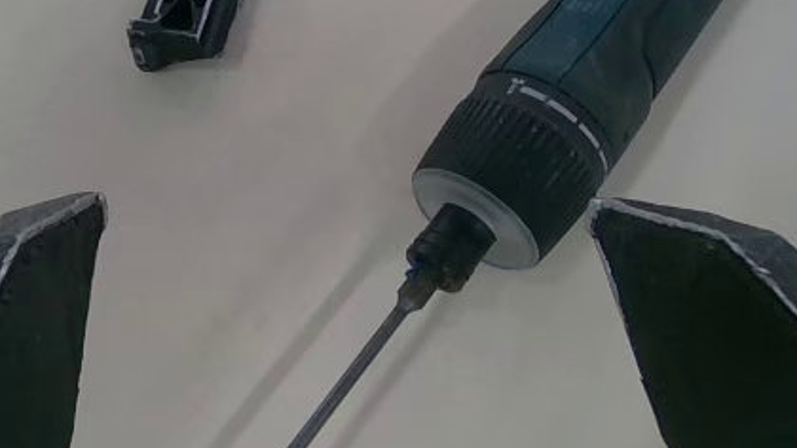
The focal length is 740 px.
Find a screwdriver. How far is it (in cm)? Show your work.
Location: (528, 147)
Endpoints: (451, 117), (584, 208)
Apparent span = sqrt((584 - 451)^2 + (208 - 117)^2) = 161 px
True span: about 3.4 cm
Distance from the camera = focal length * true span / apparent span = 740 * 3.4 / 161 = 15.6 cm
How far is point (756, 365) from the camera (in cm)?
7.0
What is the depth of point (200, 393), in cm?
16.2
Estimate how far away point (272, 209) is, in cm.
18.2
